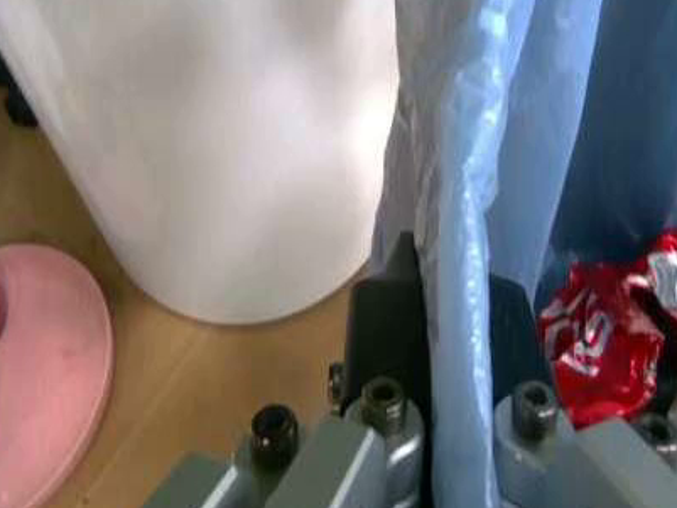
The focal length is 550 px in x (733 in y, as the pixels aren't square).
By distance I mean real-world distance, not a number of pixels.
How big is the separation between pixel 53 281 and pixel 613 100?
48.9cm

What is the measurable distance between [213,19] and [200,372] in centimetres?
28.0

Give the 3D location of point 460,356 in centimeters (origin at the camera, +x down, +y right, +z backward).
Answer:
(1.4, 2.2, -9.7)

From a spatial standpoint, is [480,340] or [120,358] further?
[120,358]

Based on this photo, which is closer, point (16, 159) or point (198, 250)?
point (198, 250)

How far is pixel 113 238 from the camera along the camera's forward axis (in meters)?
0.494

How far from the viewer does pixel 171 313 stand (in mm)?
538

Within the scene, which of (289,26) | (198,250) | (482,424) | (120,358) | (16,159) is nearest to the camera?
(482,424)

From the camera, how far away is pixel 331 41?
0.333 meters

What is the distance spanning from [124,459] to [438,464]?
445mm

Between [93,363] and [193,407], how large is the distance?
0.090 meters

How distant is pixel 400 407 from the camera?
9.5cm

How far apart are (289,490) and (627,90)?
0.614 feet

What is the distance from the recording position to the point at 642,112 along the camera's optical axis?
8.07 inches

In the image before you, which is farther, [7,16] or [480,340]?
[7,16]

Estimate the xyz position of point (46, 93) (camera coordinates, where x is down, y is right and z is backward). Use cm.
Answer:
(-7.8, -19.0, -37.3)

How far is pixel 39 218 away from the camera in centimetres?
58.8

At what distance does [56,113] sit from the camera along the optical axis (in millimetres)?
385

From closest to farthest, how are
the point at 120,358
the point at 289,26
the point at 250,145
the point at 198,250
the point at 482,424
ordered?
the point at 482,424 < the point at 289,26 < the point at 250,145 < the point at 198,250 < the point at 120,358

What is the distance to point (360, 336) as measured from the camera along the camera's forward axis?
0.110 meters

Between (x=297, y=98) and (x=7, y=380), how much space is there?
0.343 meters

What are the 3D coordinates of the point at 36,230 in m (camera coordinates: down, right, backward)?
(-0.018, -0.306, -0.582)

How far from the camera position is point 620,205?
23.1 cm
